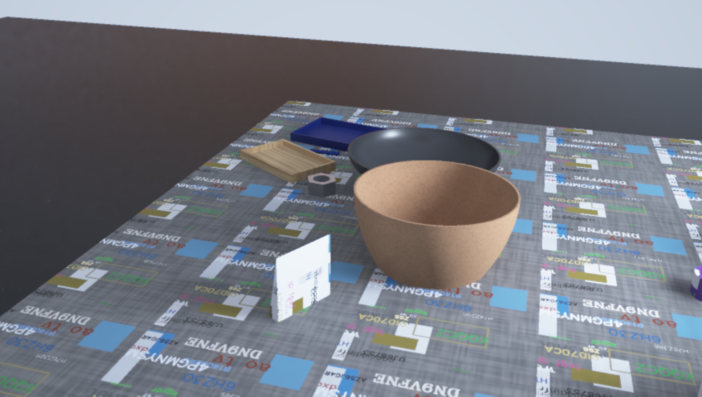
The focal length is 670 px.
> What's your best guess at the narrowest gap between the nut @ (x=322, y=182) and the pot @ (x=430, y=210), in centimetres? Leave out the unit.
11.2
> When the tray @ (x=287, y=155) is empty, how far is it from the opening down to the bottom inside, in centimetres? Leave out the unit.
0.8
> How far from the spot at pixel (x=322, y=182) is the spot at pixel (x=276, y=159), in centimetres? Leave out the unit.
12.8
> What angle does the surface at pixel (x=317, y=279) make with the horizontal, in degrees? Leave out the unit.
90
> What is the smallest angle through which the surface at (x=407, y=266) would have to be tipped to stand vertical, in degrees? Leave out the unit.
21
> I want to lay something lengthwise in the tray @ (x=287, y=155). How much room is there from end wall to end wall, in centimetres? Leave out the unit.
10.7
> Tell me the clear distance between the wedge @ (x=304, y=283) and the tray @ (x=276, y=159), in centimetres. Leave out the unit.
24.9
